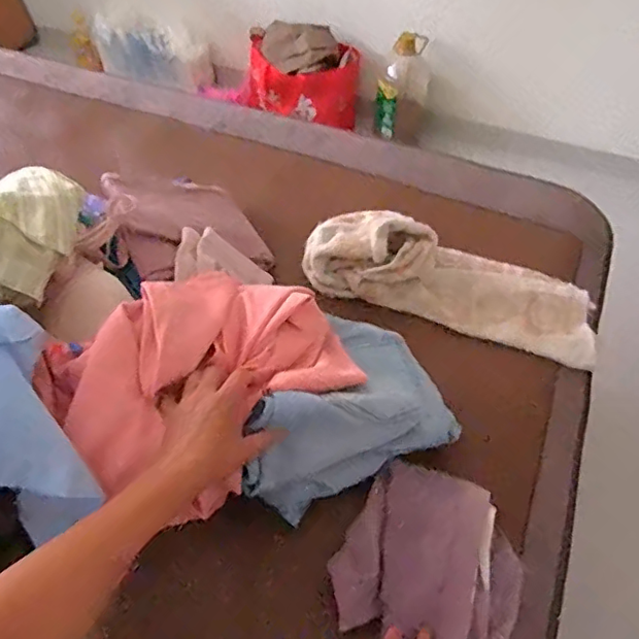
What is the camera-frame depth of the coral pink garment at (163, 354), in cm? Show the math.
Edges: (56, 420), (318, 305)
Actual size parallel to the image plane ~ 29.2 cm
Size in the image = sqrt((318 - 56)**2 + (420 - 305)**2) = 286 px
Focal length ~ 590 px
Distance from the camera = focal length * actual size / size in the image = 590 * 29.2 / 286 = 60.2 cm
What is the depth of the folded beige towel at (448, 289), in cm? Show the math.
Edges: (305, 242), (592, 329)
Actual size parallel to the image plane ~ 40.2 cm
Size in the image = sqrt((592 - 305)**2 + (329 - 242)**2) = 300 px
Distance from the camera = focal length * actual size / size in the image = 590 * 40.2 / 300 = 79.1 cm
